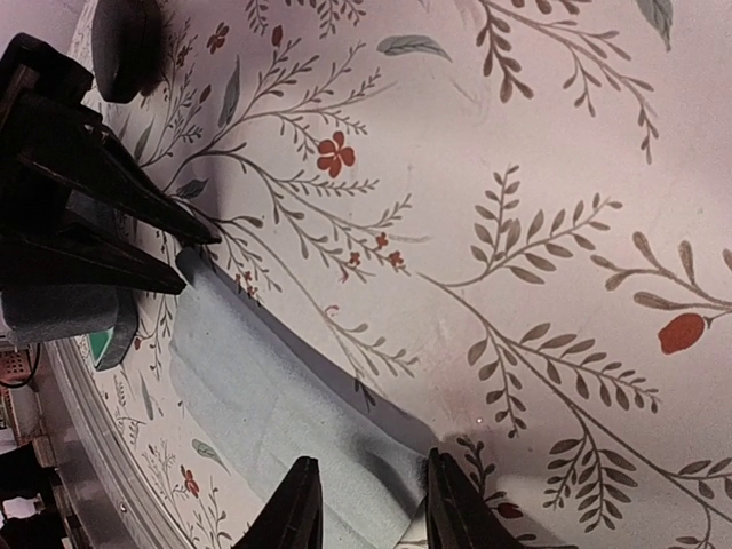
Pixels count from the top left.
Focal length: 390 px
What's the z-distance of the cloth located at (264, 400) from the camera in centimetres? About 13.2 centimetres.
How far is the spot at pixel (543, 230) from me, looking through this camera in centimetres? About 8.0 centimetres.
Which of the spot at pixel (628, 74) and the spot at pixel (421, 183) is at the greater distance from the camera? The spot at pixel (421, 183).
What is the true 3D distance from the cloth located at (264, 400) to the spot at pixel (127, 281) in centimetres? About 6.8 centimetres.
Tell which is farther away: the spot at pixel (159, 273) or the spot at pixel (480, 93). The spot at pixel (159, 273).
